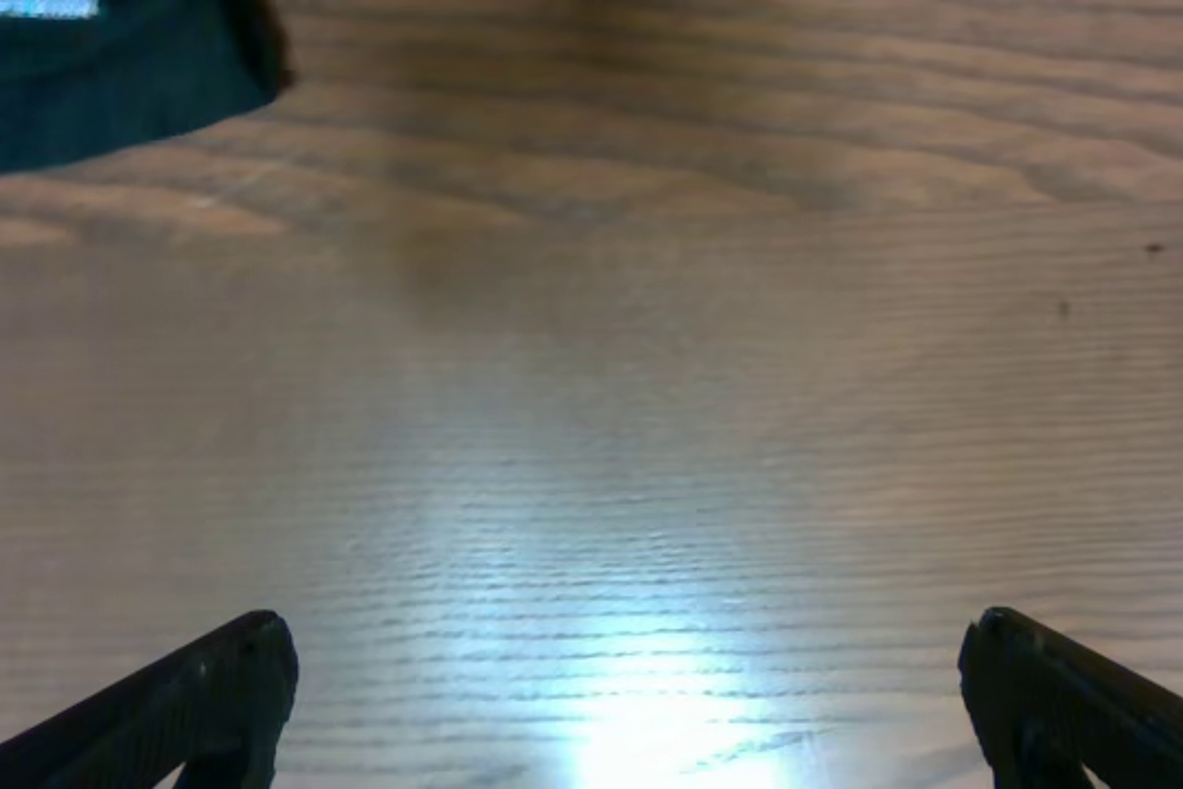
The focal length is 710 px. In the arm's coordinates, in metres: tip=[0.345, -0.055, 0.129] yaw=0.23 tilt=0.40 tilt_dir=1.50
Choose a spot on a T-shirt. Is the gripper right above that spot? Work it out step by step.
T-shirt: pixel (69, 79)
Spot straight below the gripper: (576, 465)
Offset right in the image: about -0.139 m
Offset up in the image: about 0.111 m
Image right, in the arm's axes = (cos(yaw), sin(yaw)) = (cos(0.23), sin(0.23)) = (0.974, 0.228)
Image up, in the arm's axes = (-sin(yaw), cos(yaw)) = (-0.228, 0.974)
Move = offset right * image right + offset up * image up = -0.139 * (0.974, 0.228) + 0.111 * (-0.228, 0.974) = (-0.161, 0.076) m
Target = tip + move = (0.345, -0.055) + (-0.161, 0.076) = (0.184, 0.021) m
Distance to move = sqrt((-0.161)^2 + 0.076^2) = 0.178 m
Lined up (within 0.02 m)? 0.178 >= 0.02, so no
